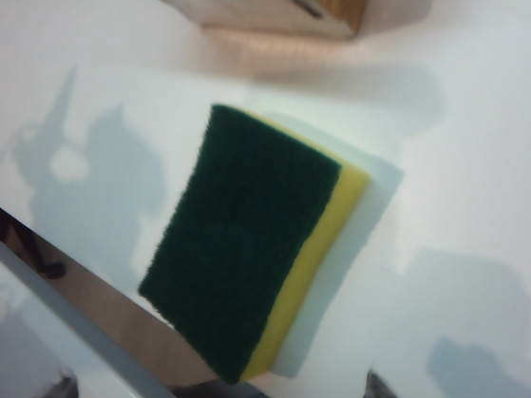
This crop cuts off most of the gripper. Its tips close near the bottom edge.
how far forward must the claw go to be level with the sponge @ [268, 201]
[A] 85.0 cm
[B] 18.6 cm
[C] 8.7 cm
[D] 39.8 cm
[C]

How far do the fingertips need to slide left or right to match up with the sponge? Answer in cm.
0.9 cm to the right

